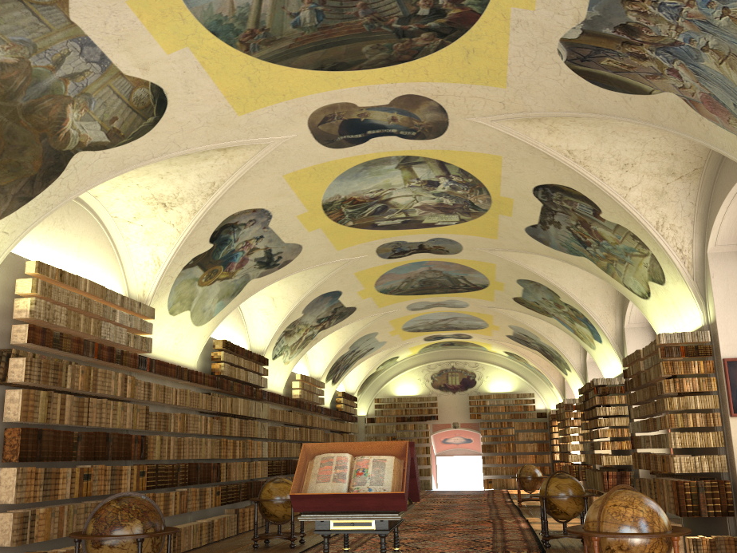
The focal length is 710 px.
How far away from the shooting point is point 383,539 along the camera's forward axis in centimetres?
758

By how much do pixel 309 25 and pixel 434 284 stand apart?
50.5 ft

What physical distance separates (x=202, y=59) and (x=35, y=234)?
4314 mm

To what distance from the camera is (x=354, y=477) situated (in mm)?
7636

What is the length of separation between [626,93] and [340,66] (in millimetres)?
4073

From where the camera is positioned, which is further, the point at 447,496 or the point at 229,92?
the point at 447,496

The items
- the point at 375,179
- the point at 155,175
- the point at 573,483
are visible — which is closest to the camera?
the point at 155,175

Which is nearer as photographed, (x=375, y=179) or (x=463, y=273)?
(x=375, y=179)

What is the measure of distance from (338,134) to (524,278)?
10.3 meters

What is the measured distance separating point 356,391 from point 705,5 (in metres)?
31.4

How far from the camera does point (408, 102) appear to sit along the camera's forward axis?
11.7 metres

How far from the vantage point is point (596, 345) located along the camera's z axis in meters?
22.4

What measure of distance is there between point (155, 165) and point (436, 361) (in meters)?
28.1

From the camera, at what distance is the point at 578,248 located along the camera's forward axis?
16.4 meters

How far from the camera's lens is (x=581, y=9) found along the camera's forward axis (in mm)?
8482

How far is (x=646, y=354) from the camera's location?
1411 centimetres

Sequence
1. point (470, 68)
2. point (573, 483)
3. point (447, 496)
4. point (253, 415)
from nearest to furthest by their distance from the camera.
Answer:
1. point (470, 68)
2. point (573, 483)
3. point (253, 415)
4. point (447, 496)

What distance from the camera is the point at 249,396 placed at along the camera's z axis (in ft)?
65.9

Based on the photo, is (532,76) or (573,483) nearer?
(532,76)

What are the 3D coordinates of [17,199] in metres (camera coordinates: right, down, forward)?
(-4.98, -1.08, 10.01)

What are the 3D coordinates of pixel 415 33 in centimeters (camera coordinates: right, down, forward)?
(64, -333, 980)

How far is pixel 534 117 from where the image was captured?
11.5 m

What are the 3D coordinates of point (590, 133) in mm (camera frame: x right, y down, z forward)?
(3684, -2365, 11850)
